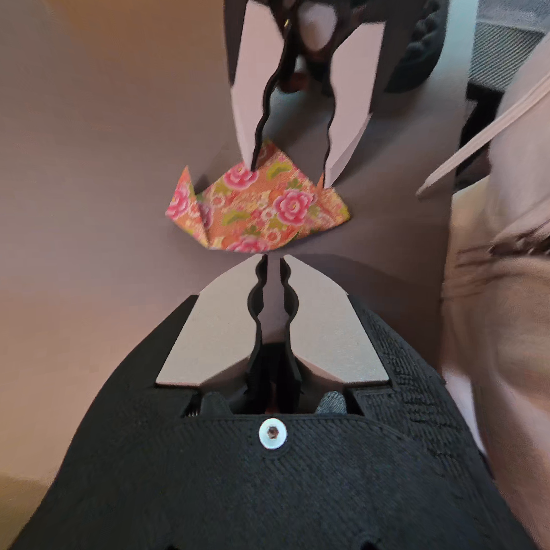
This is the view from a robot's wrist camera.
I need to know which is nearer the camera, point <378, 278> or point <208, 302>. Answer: Point <208, 302>.
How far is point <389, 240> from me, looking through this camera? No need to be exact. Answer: 0.19m.
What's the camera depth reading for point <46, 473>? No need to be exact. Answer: 0.16m.
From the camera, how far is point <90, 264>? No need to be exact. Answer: 0.19m.
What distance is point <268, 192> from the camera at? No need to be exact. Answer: 0.19m.
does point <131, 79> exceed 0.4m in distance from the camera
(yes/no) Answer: No.
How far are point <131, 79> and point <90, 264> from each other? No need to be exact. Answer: 0.18m.
